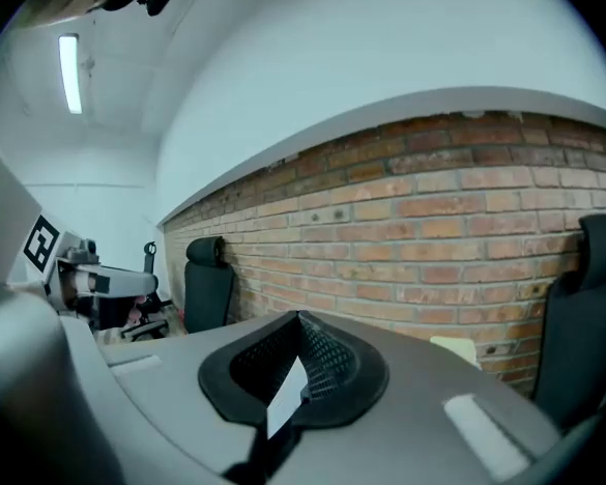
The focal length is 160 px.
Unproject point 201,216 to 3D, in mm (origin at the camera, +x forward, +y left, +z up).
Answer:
(1049, 778, 198)

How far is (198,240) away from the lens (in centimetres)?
85.9

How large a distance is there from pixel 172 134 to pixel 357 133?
217.8 centimetres

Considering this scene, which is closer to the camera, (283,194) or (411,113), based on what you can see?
(411,113)

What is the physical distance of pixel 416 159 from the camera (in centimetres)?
32.8

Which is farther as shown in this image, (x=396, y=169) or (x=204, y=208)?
(x=204, y=208)

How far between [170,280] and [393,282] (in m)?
3.002

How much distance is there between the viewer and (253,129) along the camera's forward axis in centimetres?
45.8

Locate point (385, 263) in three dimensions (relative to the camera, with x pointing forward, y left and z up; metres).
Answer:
(0.405, -0.230, -0.060)

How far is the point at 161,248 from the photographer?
210.5 cm

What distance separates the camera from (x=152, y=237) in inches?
79.74

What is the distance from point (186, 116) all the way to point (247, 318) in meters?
1.744

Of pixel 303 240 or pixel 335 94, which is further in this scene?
pixel 303 240

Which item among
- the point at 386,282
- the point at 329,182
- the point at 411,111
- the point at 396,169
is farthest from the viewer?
the point at 329,182

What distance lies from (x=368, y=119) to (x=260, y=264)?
2.180ft

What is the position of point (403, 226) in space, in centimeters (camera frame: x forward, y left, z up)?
(37.2, -26.6, 4.0)

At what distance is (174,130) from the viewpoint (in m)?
1.237

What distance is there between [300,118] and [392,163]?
0.277m

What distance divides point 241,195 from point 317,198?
0.437m

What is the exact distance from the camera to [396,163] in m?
0.359

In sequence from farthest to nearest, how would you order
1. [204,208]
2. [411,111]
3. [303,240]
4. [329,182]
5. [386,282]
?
[204,208] > [303,240] > [329,182] > [386,282] > [411,111]

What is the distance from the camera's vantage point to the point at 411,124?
31.3 cm

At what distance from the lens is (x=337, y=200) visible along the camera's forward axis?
468mm
